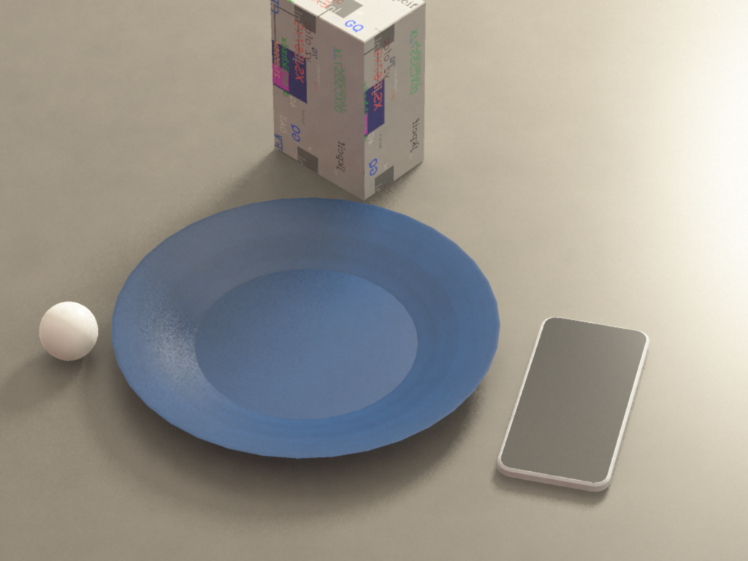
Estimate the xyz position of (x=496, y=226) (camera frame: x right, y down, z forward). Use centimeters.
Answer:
(8.7, -3.9, 236.3)

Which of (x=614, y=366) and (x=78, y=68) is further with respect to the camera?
(x=78, y=68)

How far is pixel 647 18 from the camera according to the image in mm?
2548

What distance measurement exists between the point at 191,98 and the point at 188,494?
1.369 ft

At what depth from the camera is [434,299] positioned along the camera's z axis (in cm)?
228.9

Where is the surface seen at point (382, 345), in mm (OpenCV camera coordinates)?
(6, 45, 2262)

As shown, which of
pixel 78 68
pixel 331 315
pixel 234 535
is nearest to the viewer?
pixel 234 535

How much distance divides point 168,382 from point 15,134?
1.016 ft

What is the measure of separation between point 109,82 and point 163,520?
46.5 centimetres

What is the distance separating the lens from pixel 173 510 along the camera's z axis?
7.052 feet

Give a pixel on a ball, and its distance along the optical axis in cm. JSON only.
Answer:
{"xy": [68, 331], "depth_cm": 223.0}

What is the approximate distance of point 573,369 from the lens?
7.340ft

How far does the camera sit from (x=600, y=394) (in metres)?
2.219

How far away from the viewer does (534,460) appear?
7.125 ft

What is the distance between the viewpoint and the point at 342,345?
7.421 feet

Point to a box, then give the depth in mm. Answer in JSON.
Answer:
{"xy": [350, 88], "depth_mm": 2326}

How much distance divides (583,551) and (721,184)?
387 mm

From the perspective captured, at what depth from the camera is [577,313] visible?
2292 mm

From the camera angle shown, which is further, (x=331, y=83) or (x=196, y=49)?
(x=196, y=49)
